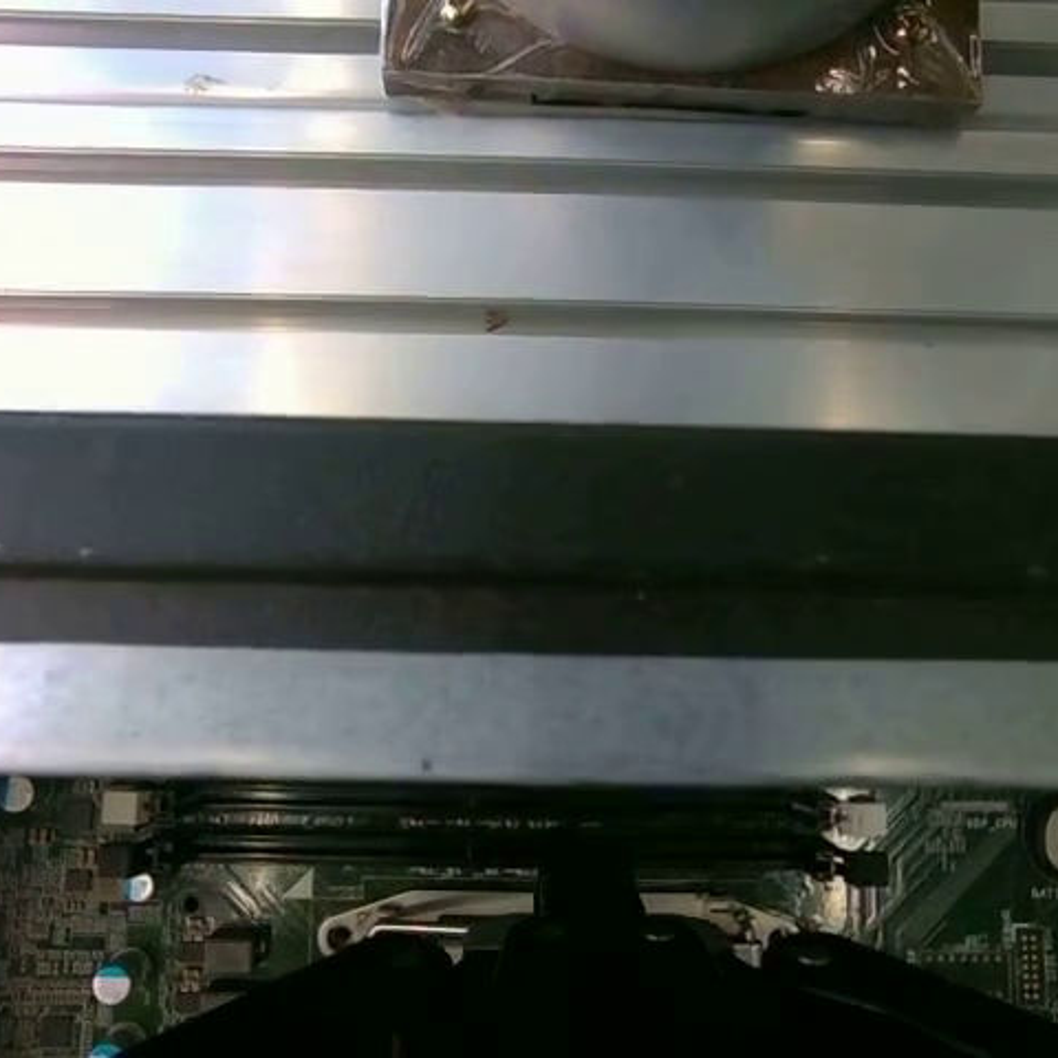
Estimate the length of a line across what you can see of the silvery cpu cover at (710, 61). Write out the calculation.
Actual span ~ 15.8 cm
Opposite edges: (384, 61), (979, 61)
Span in the image = 979 - 384 = 595 px
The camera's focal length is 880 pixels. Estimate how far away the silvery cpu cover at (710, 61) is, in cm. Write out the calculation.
Distance = focal length * actual span / span in the image = 880 * 15.8 / 595 = 23.4 cm
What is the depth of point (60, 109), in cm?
23.3
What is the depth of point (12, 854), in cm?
18.5
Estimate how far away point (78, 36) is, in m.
0.237
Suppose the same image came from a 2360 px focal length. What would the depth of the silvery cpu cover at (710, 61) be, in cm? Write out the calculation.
Distance = focal length * actual span / span in the image = 2360 * 15.8 / 595 = 62.7 cm
